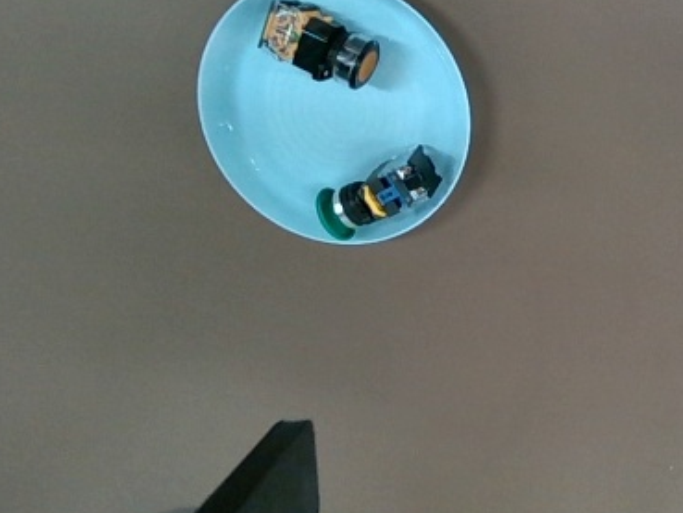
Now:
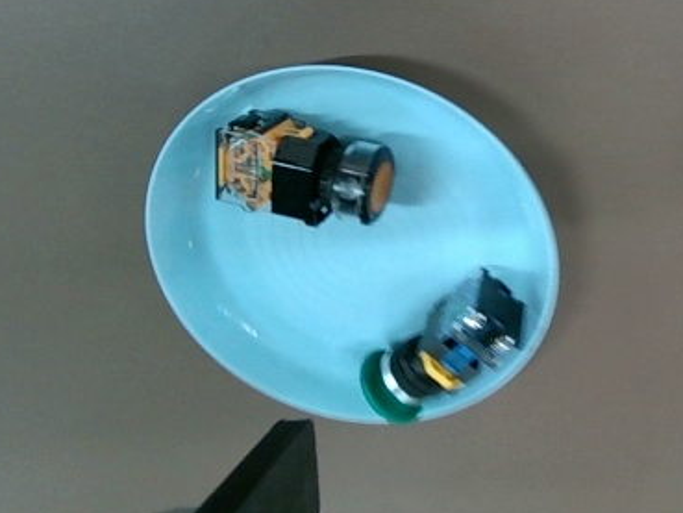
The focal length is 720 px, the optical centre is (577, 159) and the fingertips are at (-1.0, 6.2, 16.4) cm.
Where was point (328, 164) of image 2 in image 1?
[337, 41]
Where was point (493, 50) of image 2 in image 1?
out of view
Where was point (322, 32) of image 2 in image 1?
out of view
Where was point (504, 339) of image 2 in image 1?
[421, 190]
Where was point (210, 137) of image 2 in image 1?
[266, 5]
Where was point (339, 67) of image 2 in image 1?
out of view
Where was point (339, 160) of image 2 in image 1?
[344, 40]
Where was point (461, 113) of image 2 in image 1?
[432, 34]
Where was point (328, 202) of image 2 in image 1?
[330, 67]
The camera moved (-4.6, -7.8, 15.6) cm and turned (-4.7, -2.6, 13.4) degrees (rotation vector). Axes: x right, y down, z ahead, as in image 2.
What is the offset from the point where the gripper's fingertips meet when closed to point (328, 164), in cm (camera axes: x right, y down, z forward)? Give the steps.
In image 1: (337, 41)
Lens distortion: small
Without the rotation = (337, 41) rotated by (4.7, 2.6, -13.4) degrees = (342, 38)
Parallax in y = 38 − 164 = -126 px
Pixels from centre = 38 − 159 = -121 px
Depth = (focal length × move down − pixels from centre × move ahead) / parallax = (720 × (-7.8) − (-121) × 15.6) / (-126) = (-5616 − (-1887.6)) / (-126) = -3728.4 / (-126) = 29.6 cm
Right of the camera = (x − centre x) × depth / focal length = (328 − 577) × 29.6 / 720 = -10.2 cm
Down from the camera = (y − centre y) × depth / focal length = (164 − 159) × 29.6 / 720 = 0.2 cm
Offset = (right, down, depth) − fingertips = (-10.2, 0.2, 29.6) − (-1.0, 6.2, 16.4) = (-9.2, -6.0, 13.2) cm
Would closing now pinch that exact spot? no
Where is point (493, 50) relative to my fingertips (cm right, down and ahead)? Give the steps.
In image 1: out of view, so can't triangulate
Depth ≈ 30.0 cm
Right of the camera = (x − centre x) × depth / focal length = (493 − 577) × 30.0 / 720 = -3.5 cm
Down from the camera = (y − centre y) × depth / focal length = (50 − 159) × 30.0 / 720 = -4.5 cm
Offset = (right, down, depth) − fingertips = (-3.5, -4.5, 30.0) − (-1.0, 6.2, 16.4) = (-2.5, -10.7, 13.6) cm
Would closing now pinch that exact spot? no
